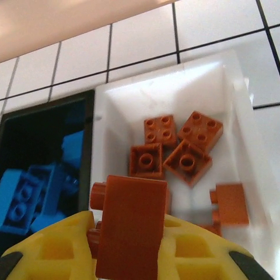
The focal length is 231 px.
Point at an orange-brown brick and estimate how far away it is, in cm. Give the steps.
Location: (130, 227)
Opposite edges: (101, 226), (162, 233)
Span in pixels = √((162 − 101)² + (233 − 226)²) = 61 px
Real span ≈ 1.6 cm
Distance = focal length × real span ÷ span in pixels = 231 × 1.6 ÷ 61 = 6.1 cm
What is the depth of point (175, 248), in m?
0.066
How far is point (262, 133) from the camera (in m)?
0.217
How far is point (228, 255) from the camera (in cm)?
6.0
